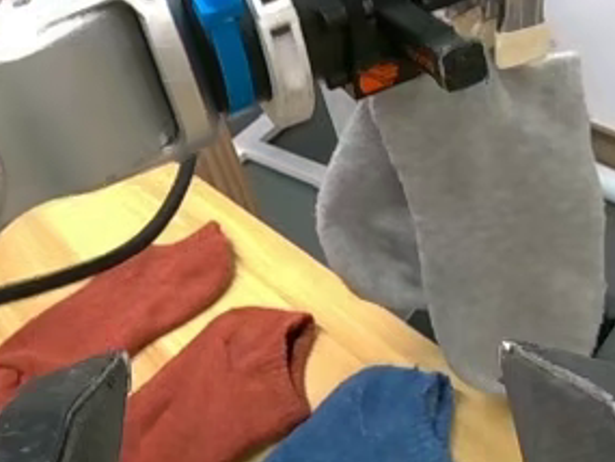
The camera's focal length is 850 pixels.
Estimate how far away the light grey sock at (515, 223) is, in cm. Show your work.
True span ~ 7.9 cm
Opposite edges: (417, 241), (603, 207)
Span in pixels = sqrt((603 - 417)**2 + (241 - 207)**2) = 189 px
Depth = focal length * true span / span in pixels = 850 * 7.9 / 189 = 35.5 cm
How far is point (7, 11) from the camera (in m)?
0.234
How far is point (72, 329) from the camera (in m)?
0.532
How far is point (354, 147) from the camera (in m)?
0.375
